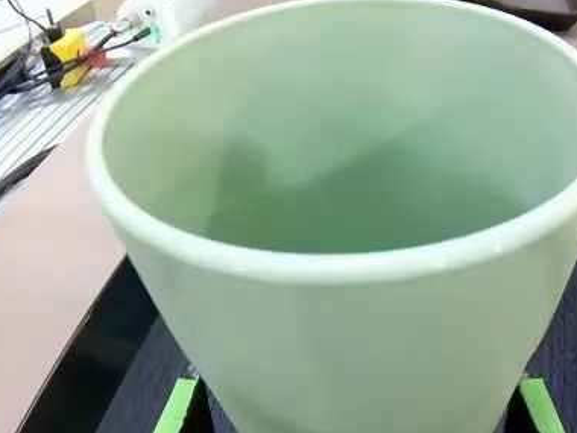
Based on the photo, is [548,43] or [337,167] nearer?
[548,43]

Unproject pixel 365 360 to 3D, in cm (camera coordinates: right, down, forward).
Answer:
(0.9, 1.7, 6.5)

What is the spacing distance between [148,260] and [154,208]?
30mm

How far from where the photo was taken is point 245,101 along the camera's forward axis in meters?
0.11

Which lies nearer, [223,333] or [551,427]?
[223,333]

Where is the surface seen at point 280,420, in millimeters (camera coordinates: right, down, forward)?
(-2, 33, 85)

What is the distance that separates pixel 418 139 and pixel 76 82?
2.888 ft

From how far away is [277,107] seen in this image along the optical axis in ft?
0.37

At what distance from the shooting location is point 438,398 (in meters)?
0.08

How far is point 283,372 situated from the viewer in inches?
2.76

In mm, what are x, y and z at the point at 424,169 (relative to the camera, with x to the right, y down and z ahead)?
(29, -10, 117)

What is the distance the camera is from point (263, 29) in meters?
0.10

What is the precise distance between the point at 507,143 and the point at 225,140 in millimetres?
55

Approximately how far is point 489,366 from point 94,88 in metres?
0.89

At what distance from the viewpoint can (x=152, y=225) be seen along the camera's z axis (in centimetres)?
6.4

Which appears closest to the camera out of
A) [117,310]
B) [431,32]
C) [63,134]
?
[431,32]

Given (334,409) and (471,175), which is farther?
(471,175)

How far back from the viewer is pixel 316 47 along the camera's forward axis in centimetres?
10.9

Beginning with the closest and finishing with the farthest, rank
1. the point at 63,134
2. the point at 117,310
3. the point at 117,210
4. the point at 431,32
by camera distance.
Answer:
the point at 117,210 < the point at 431,32 < the point at 117,310 < the point at 63,134

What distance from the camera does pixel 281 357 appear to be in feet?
0.22

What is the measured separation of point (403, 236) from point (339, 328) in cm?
7.1

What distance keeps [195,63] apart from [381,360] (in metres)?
0.07

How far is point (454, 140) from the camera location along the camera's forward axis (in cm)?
10.9
